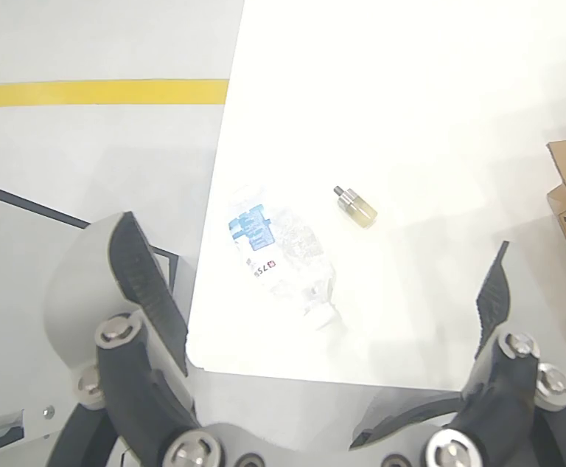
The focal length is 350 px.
Operator: How far into the scene is the small amber vial located at column 356, row 206, counting from the camera (meters)? Format: JSON
Robot: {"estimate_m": 0.417}
Operator: Find the real distance, not the image one, between the small amber vial located at column 356, row 206 and point column 477, row 4. (Unit: meters) Format: JSON
Robot: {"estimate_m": 0.368}
Operator: How much further from the lens than point column 348, row 328 is point column 113, row 133 (meters)? Format: JSON
Robot: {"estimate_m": 0.868}
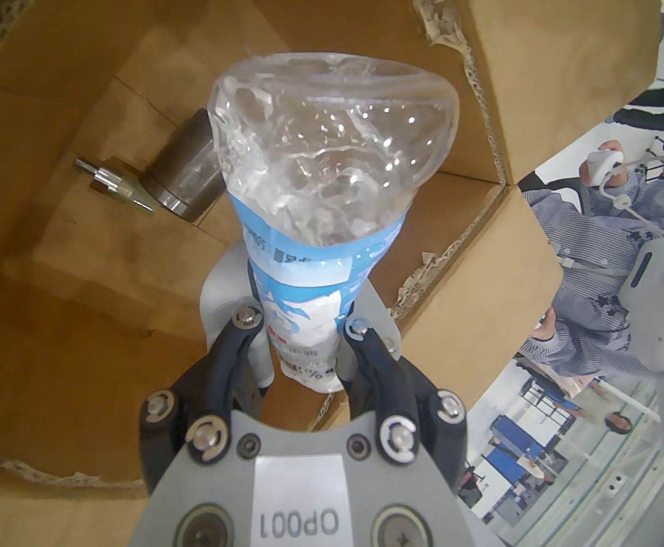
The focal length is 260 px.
Operator: How far into the scene is point column 158, row 418, counting from the camera (meters)? Format: JSON
Robot: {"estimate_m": 0.064}
Operator: Find the real distance, not the image one, between the metal cylinder located at column 187, row 171 and point column 66, row 169. (Unit: meters) Format: JSON
Robot: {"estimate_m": 0.095}
Operator: How much further from the lens than point column 66, row 169 is point column 205, row 230 (meters)? Format: JSON
Robot: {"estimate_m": 0.078}
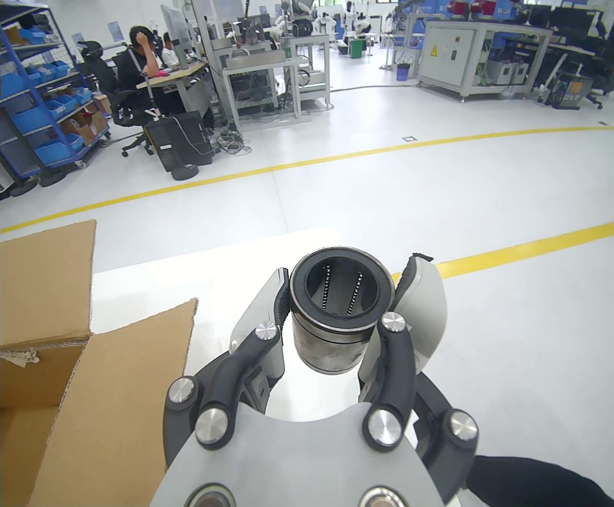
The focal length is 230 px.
Operator: How far into the scene is point column 188, row 280, counting from the camera (meters)? Format: JSON
Robot: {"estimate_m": 0.458}
Operator: Find the real distance, not the image one, between point column 188, row 280 and point column 494, row 374. (Unit: meters) Format: JSON
Robot: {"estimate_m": 1.073}
Operator: How much further from the lens than point column 355, row 138 is point column 352, row 99 (meters)? Format: JSON
Robot: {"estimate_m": 0.927}
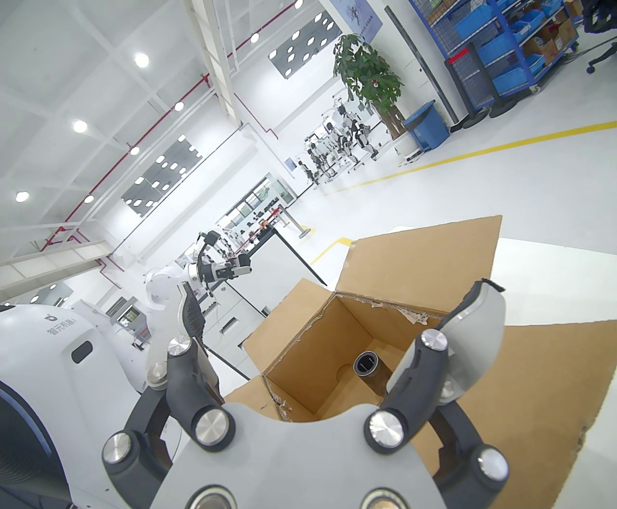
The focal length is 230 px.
Operator: How far into the scene is point column 173, row 251, counting from the camera (meters)? Format: JSON
Robot: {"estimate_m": 6.131}
Operator: Find the real distance, not the image one, between point column 524, row 118 and point column 173, row 251. (Unit: meters) Format: JSON
Robot: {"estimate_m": 6.996}
Operator: How much further from the lens than point column 567, row 222 is point column 97, row 24 (meters)? Format: JSON
Robot: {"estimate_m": 1.620}
